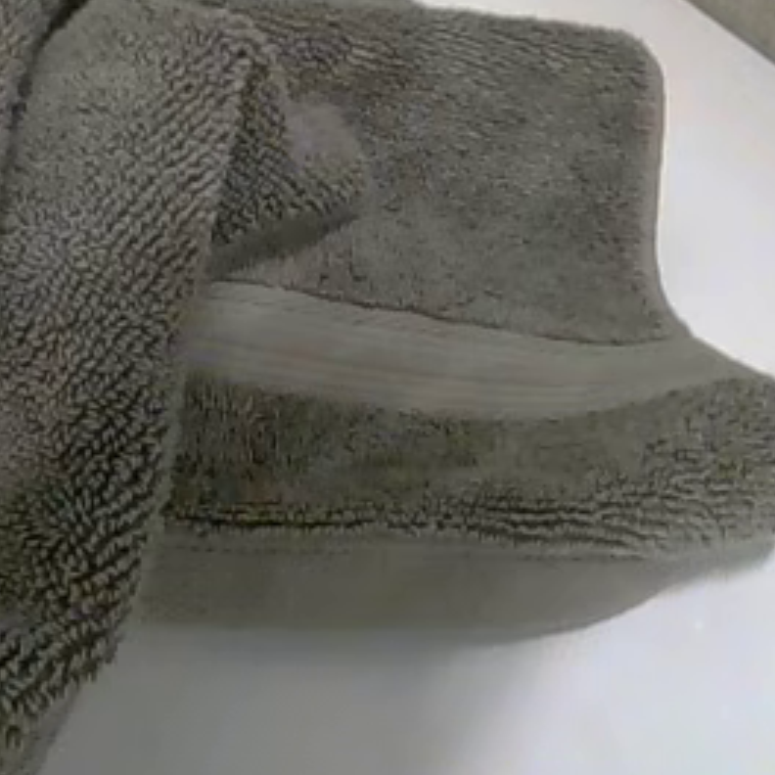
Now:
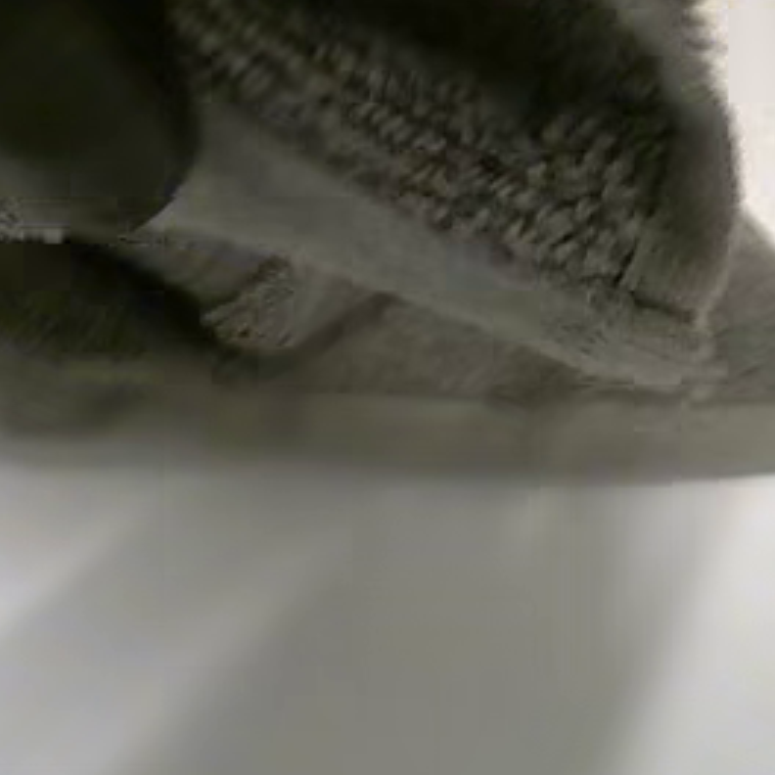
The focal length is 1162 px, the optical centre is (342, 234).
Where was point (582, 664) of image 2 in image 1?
out of view
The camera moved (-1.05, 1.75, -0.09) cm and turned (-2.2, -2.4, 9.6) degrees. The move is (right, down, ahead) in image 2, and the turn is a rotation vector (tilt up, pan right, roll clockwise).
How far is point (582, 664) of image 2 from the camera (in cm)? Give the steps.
In image 1: out of view, so can't triangulate
Depth ~ 20.5 cm
